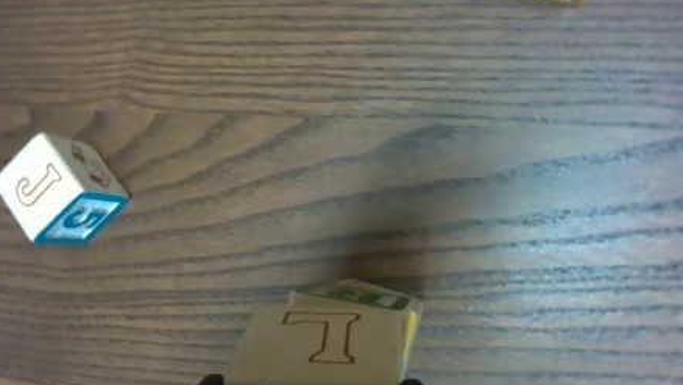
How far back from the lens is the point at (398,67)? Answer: approximately 19.0 cm
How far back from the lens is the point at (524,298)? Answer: approximately 17.2 cm
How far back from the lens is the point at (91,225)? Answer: approximately 20.3 cm
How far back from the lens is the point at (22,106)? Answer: approximately 22.6 cm
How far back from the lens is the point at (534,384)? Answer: approximately 16.9 cm
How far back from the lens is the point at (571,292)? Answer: approximately 16.9 cm
